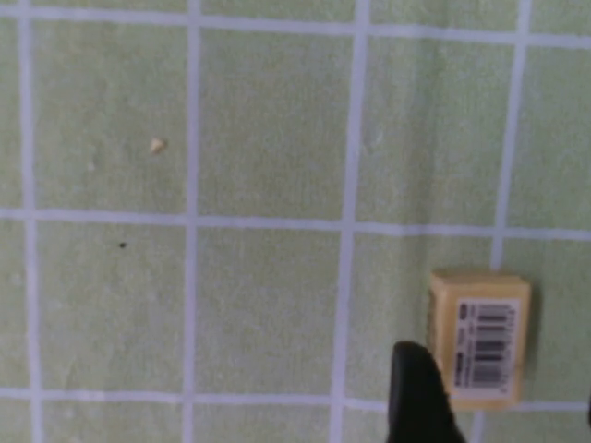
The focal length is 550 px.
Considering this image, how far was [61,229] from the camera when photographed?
6.15 inches

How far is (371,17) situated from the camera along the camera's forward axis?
0.482 ft

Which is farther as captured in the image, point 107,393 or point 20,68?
point 107,393

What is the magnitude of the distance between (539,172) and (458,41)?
1.70 inches

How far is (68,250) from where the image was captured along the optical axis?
0.158 m

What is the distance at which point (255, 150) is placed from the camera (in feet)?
0.502

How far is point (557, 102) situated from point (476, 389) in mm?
84

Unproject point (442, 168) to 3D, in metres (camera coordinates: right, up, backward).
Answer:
(0.043, 0.017, -0.155)

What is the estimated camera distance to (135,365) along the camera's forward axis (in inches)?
6.63

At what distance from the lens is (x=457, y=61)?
0.151 m

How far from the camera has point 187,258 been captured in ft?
0.524

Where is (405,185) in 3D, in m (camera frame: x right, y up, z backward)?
(0.033, 0.012, -0.156)

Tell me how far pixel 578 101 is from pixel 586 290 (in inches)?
2.13

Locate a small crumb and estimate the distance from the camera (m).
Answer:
(158, 144), 0.151 m

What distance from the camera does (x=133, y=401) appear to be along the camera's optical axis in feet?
0.562

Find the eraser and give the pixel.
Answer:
(477, 339)

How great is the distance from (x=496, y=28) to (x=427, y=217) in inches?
2.12
